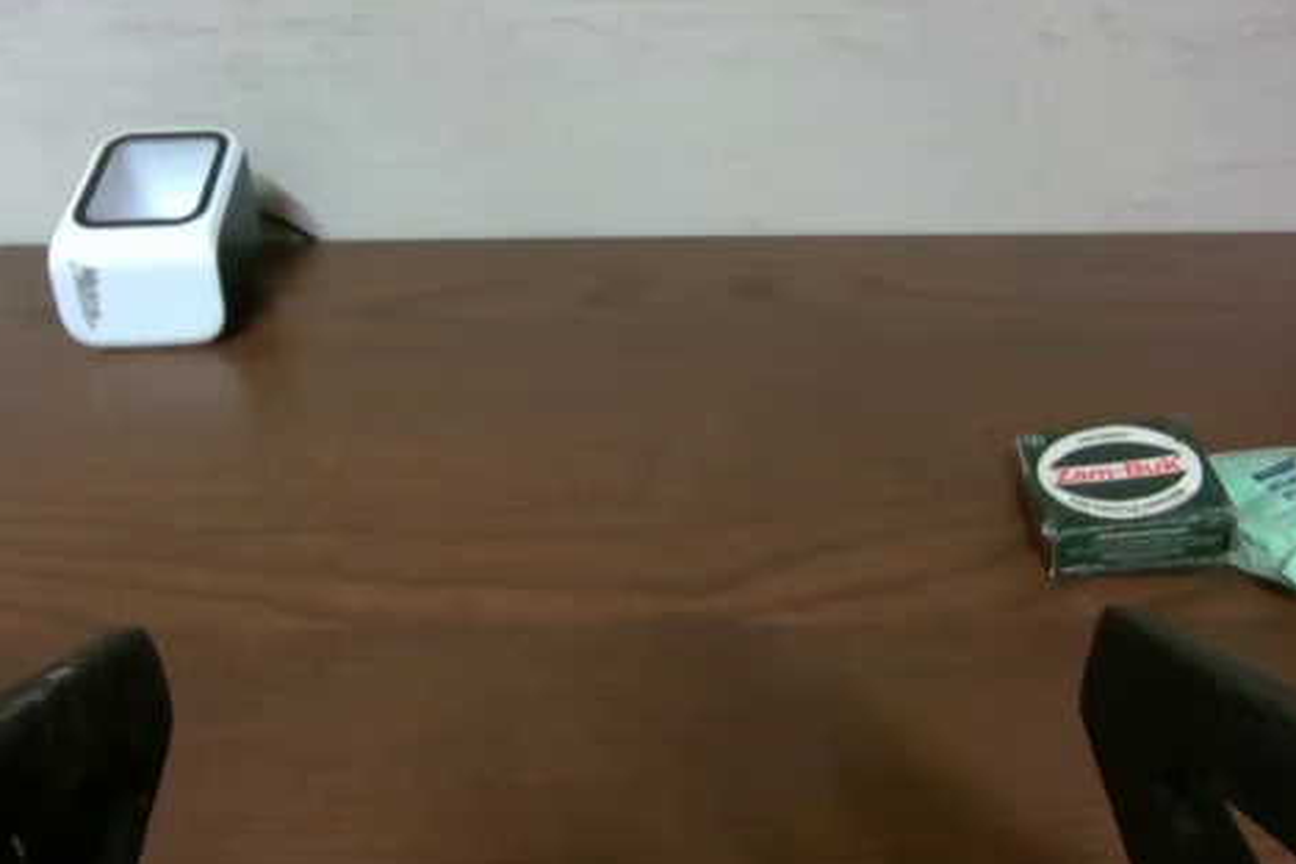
estimated width of the dark green Zam-Buk box:
0.07 m
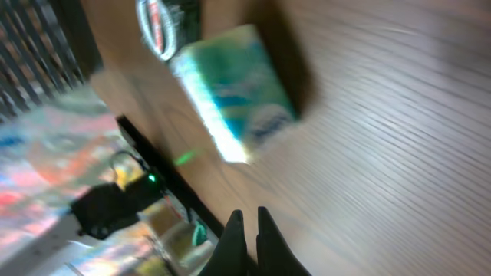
estimated width of the teal packet:
0.06 m
